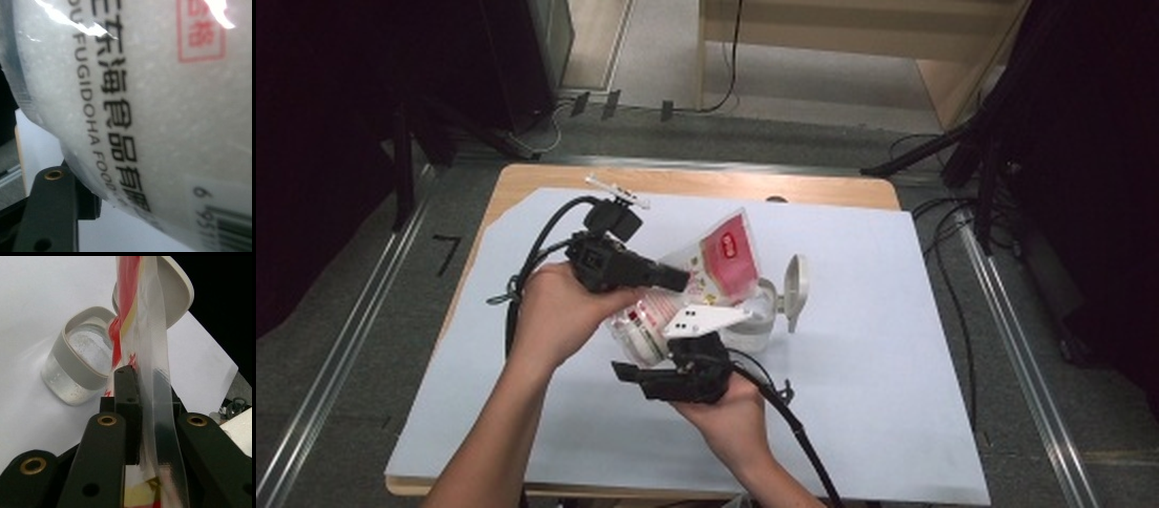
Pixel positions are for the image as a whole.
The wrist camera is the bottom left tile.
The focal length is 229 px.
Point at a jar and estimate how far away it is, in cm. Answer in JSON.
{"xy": [84, 361], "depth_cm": 21.1}
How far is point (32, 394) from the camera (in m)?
0.281
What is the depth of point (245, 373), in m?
1.274
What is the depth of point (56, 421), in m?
0.283
